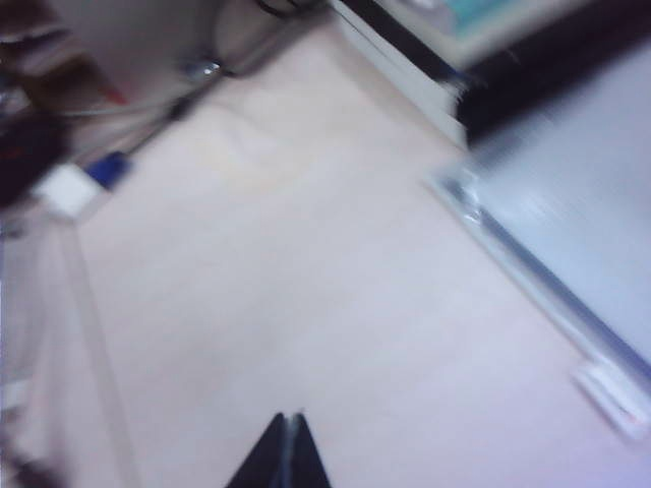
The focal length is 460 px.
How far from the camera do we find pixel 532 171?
1.113 ft

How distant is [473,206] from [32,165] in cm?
40.5

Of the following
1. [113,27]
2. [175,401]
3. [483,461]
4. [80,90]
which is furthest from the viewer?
[80,90]

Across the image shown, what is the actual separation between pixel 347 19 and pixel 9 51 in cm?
32.7

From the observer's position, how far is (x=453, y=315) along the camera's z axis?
0.300 m

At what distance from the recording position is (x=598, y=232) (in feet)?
0.997

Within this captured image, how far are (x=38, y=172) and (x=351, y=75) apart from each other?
0.313 m

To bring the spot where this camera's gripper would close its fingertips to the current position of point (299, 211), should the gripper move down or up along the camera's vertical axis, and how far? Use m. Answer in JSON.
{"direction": "up", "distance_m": 0.065}

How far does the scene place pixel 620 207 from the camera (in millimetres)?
309

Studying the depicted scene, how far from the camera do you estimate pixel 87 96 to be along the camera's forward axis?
0.509 meters

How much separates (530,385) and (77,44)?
46.1 cm

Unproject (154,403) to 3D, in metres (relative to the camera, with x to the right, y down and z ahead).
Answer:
(-0.124, 0.109, 0.319)

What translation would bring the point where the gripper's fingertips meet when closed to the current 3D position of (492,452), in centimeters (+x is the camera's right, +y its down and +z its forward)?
(9.7, 7.7, 16.1)

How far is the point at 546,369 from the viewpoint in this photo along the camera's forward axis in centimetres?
27.1

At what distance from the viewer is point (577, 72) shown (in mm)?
361

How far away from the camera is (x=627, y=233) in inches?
11.76

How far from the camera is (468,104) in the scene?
1.120 ft

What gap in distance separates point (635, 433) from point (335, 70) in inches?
14.69

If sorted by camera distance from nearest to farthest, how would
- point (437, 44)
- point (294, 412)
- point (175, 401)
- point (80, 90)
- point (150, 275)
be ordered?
point (294, 412), point (175, 401), point (437, 44), point (150, 275), point (80, 90)

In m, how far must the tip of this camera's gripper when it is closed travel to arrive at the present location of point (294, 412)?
0.211

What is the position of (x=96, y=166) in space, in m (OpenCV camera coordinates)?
(-0.225, -0.075, 0.439)

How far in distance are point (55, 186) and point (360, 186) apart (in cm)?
29.0

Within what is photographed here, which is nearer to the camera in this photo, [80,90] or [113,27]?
[113,27]

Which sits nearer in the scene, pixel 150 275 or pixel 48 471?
pixel 48 471

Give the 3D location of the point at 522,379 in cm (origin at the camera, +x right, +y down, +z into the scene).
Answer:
(11.0, 7.9, 27.1)

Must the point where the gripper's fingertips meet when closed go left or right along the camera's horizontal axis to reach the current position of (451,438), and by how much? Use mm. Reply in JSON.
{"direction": "right", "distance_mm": 76}

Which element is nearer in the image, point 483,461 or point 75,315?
point 483,461
